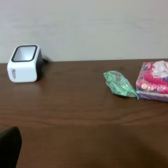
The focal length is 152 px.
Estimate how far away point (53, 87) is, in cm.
45.3
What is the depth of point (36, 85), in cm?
46.5
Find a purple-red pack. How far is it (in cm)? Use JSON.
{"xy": [164, 81], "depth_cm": 35.9}
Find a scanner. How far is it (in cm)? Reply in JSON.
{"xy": [24, 64], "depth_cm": 44.9}
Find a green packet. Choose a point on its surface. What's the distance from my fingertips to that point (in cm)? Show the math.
Where the fingertips would meet: at (93, 139), depth: about 9.5 cm
Green packet: at (120, 84), depth: about 39.4 cm
Ahead = object depth - fingertip depth = 39.4 - 9.5 = 29.9 cm
Right of the fingertips: about 6.7 cm
Down from the fingertips: about -3.3 cm
Distance = sqrt(ahead^2 + right^2 + down^2) = sqrt(29.9^2 + 6.7^2 + (-3.3)^2) = 30.8 cm
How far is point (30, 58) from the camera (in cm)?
47.2
